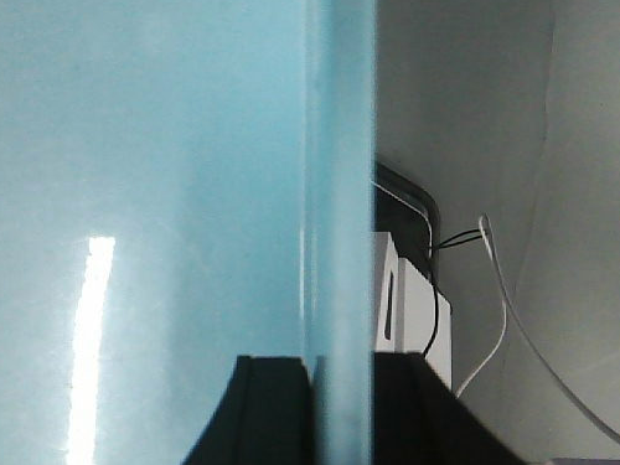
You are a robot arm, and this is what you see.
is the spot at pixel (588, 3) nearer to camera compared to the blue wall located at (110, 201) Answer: No.
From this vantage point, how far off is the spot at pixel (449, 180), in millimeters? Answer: Around 1000 millimeters.
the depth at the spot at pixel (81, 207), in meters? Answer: Around 0.157 meters.
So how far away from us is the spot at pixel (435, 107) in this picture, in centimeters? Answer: Around 101.7 centimeters.
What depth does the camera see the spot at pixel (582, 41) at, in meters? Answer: Around 0.968 meters.
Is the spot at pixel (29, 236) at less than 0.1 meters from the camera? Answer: No.
